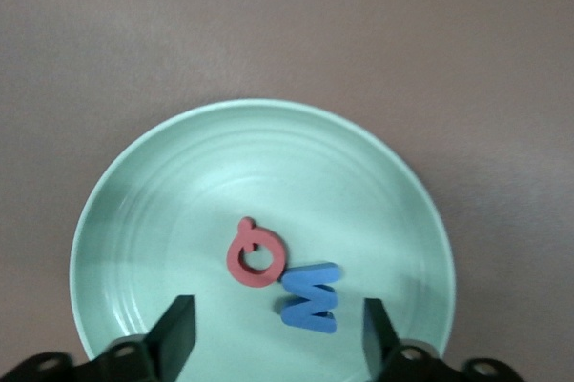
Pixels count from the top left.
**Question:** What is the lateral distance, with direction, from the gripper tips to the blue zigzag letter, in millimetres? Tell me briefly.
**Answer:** 13mm right.

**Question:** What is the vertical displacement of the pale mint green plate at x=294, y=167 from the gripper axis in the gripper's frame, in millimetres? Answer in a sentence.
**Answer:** Moving 67mm up aligns it.

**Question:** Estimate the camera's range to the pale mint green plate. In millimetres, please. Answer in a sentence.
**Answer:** The pale mint green plate sits about 200mm away.

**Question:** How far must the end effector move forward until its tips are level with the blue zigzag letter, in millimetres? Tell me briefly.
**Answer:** Looks like 42mm.

